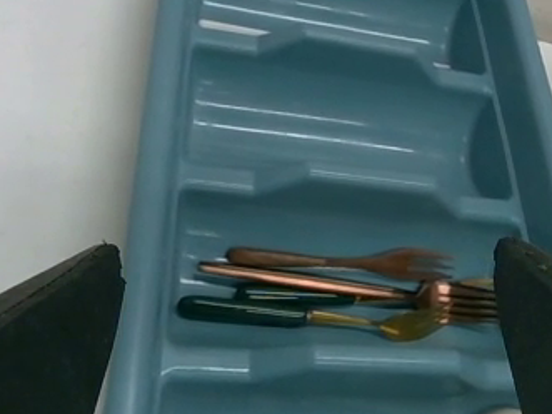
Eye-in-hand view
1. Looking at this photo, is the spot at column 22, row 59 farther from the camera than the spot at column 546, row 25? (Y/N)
N
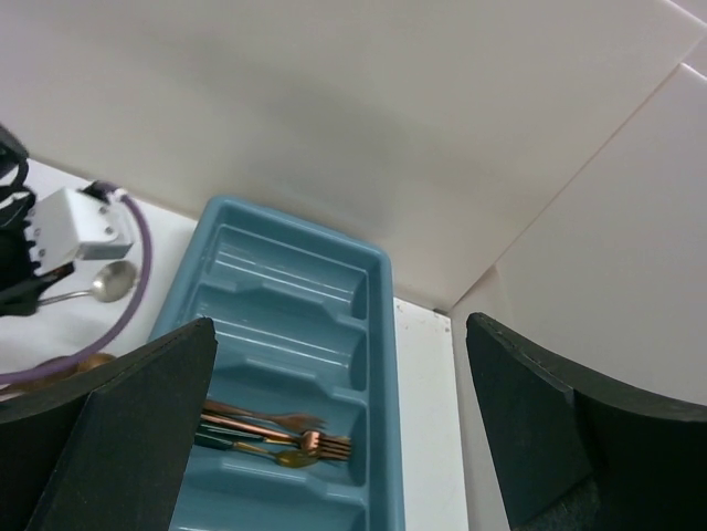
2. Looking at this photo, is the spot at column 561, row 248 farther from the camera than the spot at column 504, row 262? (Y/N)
N
